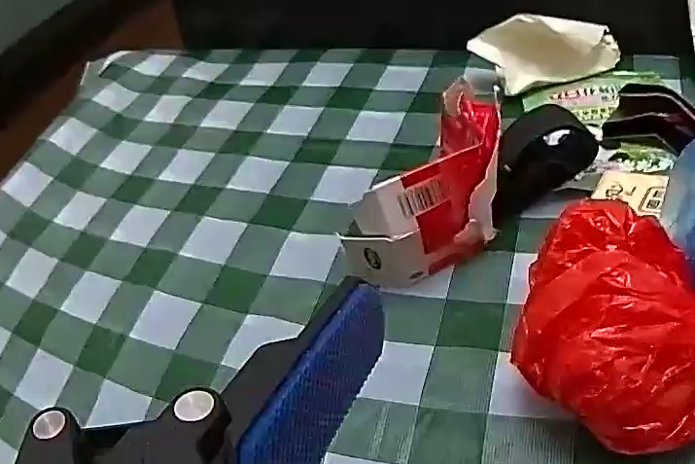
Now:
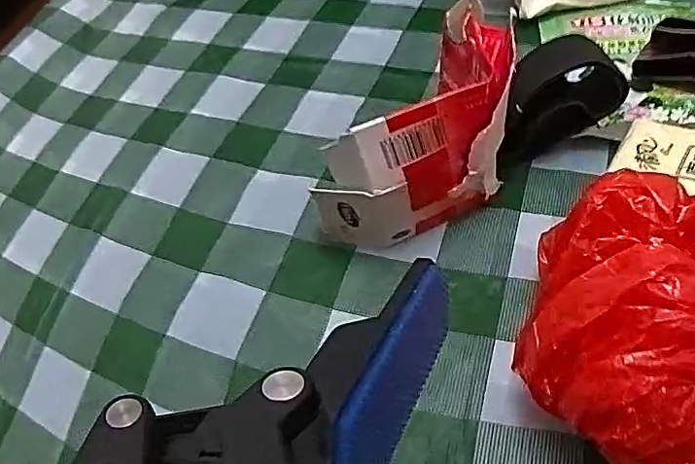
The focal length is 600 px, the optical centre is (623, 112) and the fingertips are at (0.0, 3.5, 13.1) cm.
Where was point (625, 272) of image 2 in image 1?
[588, 271]
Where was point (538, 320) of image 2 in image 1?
[526, 317]
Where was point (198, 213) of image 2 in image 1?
[241, 268]
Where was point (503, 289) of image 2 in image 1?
[503, 313]
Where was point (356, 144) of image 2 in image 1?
[377, 198]
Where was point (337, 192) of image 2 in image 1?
[363, 239]
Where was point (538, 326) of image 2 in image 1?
[525, 322]
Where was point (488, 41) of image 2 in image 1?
[479, 114]
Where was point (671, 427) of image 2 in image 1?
[631, 388]
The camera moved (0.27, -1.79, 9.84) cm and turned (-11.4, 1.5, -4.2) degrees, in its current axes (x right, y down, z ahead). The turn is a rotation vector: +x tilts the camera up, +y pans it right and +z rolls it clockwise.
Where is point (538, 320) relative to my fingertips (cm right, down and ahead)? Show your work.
Same point in image 1: (526, 317)
Lens distortion: small
Corrected for the turn = (526, 317) rotated by (11.4, -1.5, 4.2) degrees = (505, 184)
Shift in y = 184 - 320 = -136 px
Pixels from centre = 184 - 112 = 72 px
Depth = (focal length × move down - pixels from centre × move ahead) / shift = (600 × (-1.79) - 72 × 9.84) / (-136) = (-1074 - 708.48) / (-136) = -1782.48 / (-136) = 13.1 cm
Right of the camera ≈ -1.9 cm
Down from the camera ≈ 4.8 cm
From the fingertips = (right, down, depth) - fingertips = (-1.9, 4.8, 13.1) - (0.0, 3.5, 13.1) = (-1.9, 1.3, 0.0) cm
Would closing now pinch that exact spot? maybe
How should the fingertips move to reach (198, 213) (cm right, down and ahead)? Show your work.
Same point in image 1: (241, 268)
Lens distortion: too large to triangulate
Depth ≈ 20.0 cm
Right of the camera ≈ -17.6 cm
Down from the camera ≈ 4.2 cm
From the fingertips = (right, down, depth) - fingertips = (-17.6, 4.2, 20.0) - (0.0, 3.5, 13.1) = (-17.6, 0.7, 6.9) cm
Would closing now pinch that exact spot? no
